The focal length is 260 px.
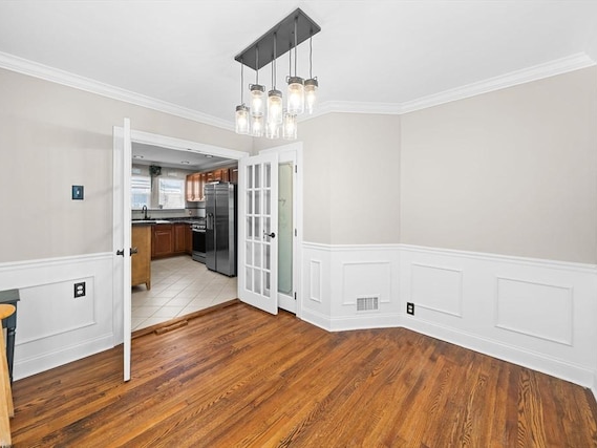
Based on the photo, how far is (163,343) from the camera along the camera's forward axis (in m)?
2.53

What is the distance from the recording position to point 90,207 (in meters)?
2.36

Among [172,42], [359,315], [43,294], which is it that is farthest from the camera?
[359,315]

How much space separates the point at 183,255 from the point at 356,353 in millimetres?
5753

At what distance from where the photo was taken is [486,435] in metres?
1.53

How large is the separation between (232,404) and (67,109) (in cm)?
272

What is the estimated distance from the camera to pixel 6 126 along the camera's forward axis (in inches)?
76.9

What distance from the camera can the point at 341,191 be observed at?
113 inches

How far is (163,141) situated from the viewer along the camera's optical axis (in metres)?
2.78

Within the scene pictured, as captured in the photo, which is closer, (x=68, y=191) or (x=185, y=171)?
(x=68, y=191)

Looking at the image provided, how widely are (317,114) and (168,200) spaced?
575cm

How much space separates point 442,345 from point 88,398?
2.94 metres

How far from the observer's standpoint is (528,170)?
2.19 m

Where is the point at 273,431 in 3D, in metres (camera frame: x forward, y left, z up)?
(1.55, 0.15, -1.23)

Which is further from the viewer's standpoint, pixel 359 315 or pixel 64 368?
pixel 359 315

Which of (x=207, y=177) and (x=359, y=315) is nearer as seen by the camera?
(x=359, y=315)

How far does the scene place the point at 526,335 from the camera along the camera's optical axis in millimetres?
2208

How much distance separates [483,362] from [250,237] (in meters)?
2.83

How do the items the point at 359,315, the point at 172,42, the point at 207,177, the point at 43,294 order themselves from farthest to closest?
the point at 207,177, the point at 359,315, the point at 43,294, the point at 172,42

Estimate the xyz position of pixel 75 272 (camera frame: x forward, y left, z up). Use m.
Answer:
(2.28, 1.97, -0.42)

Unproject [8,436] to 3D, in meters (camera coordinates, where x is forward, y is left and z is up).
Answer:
(1.41, 1.58, -1.16)

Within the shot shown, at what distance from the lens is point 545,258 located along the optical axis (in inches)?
84.1

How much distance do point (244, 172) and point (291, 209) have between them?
88cm
